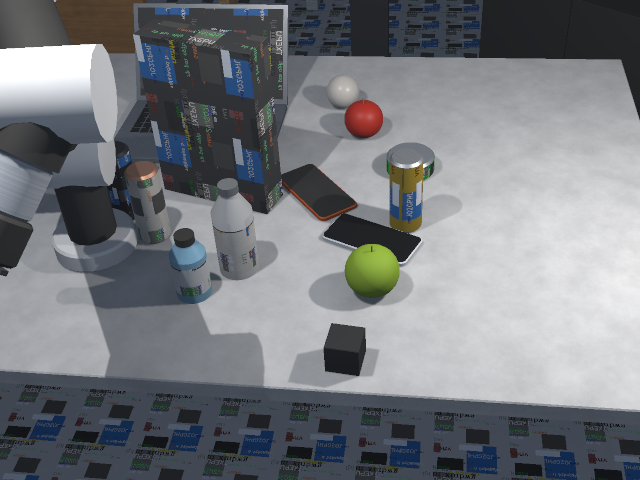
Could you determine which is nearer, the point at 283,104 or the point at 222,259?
the point at 222,259

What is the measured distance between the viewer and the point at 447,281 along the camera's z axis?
1.29 m

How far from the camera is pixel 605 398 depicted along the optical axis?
109.8 centimetres

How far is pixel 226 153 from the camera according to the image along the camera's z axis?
139.3cm

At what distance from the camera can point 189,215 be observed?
1.45 metres

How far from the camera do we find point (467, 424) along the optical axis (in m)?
1.95

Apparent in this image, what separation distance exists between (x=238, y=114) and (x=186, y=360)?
1.302 ft

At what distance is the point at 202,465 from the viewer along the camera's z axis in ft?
6.24

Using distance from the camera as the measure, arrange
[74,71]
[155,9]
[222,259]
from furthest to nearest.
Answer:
[155,9]
[222,259]
[74,71]

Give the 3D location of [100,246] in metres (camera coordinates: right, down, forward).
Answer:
(-0.347, 0.010, 1.340)

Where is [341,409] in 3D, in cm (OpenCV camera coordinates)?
(5.1, 40.1, 200.6)

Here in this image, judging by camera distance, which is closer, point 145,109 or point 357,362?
point 357,362

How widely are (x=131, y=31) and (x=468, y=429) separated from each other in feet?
6.56

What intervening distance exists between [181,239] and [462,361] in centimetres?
43.2

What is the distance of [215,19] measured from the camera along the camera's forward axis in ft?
5.52

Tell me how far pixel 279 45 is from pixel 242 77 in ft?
1.37

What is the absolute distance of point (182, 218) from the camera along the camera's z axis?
144.4 centimetres

